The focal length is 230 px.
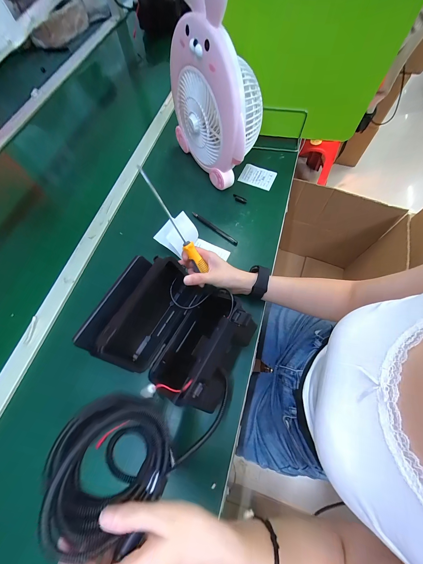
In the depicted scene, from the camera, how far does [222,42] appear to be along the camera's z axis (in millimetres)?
372

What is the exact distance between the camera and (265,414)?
50.9 cm

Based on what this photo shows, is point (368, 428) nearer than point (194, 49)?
Yes

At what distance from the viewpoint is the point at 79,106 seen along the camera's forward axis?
1488 mm

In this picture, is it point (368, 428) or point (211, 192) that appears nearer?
point (368, 428)

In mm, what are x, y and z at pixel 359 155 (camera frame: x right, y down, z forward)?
(860, -737, 1329)

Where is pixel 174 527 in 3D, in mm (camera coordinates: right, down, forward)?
(-35, 233, 217)

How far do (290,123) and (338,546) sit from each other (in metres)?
0.840

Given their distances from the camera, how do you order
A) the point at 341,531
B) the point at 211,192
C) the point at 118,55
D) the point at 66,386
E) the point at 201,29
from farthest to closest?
the point at 118,55 → the point at 211,192 → the point at 66,386 → the point at 201,29 → the point at 341,531

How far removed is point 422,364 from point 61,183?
2.567 m

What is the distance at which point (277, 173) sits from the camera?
0.587 m

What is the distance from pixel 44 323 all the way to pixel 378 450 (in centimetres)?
55.4

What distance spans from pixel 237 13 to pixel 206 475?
71.7 centimetres

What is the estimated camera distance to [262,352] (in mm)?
622

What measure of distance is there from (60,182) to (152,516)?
2.480 meters

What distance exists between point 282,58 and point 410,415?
518 millimetres

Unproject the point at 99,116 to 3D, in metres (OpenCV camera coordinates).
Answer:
(-0.762, -1.130, 1.560)

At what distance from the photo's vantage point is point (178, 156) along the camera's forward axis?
0.638m

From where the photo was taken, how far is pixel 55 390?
465 millimetres

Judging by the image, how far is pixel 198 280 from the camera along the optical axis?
0.397m

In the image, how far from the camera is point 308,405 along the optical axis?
39.4cm

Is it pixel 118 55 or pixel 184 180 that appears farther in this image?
pixel 118 55

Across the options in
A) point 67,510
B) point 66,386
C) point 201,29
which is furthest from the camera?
point 66,386
